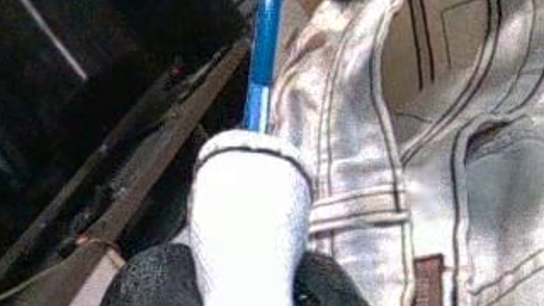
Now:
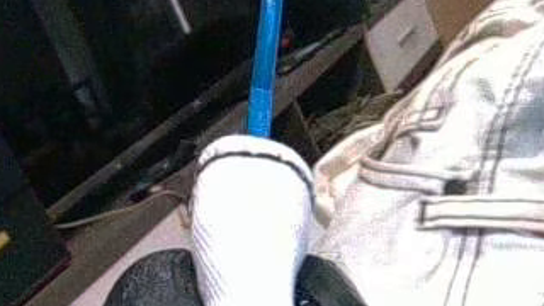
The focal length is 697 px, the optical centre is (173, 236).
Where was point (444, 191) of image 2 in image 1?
hidden
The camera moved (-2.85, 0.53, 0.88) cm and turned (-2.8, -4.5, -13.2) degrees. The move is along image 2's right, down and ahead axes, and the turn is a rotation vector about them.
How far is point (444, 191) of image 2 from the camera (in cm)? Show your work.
Match in image 1: hidden, so can't triangulate
Estimated depth ≈ 25.4 cm
